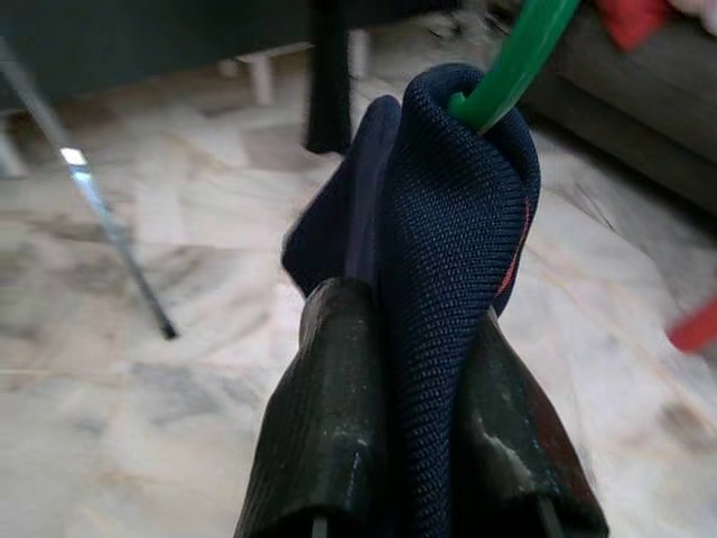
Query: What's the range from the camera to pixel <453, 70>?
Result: 2.9 in
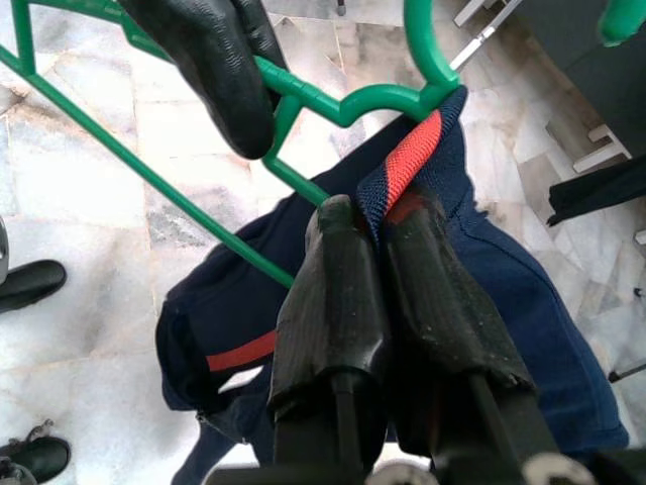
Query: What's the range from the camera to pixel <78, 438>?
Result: 26.9 in
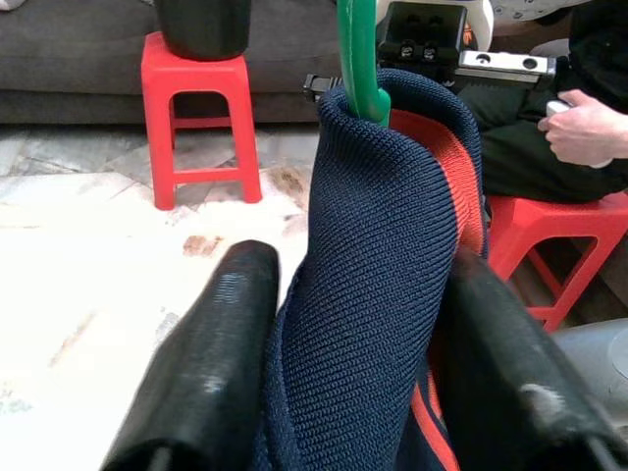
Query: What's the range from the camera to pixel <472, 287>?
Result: 3.1 in
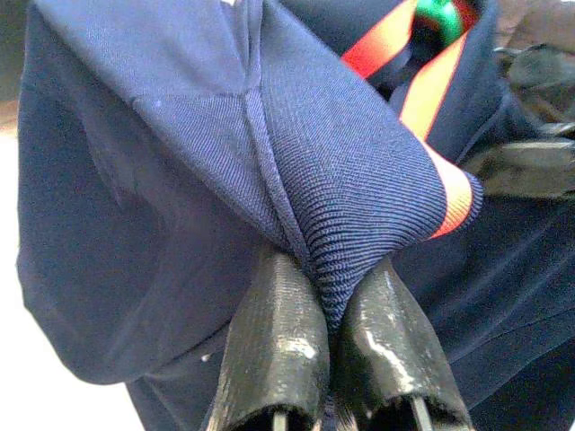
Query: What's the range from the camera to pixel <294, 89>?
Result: 3.5 in
